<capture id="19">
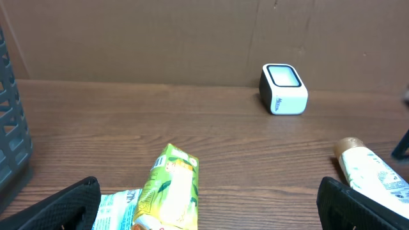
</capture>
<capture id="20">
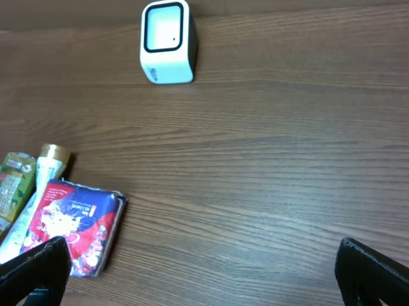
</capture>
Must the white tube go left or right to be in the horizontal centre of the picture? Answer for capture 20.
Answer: right
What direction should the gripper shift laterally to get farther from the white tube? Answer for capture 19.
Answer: left
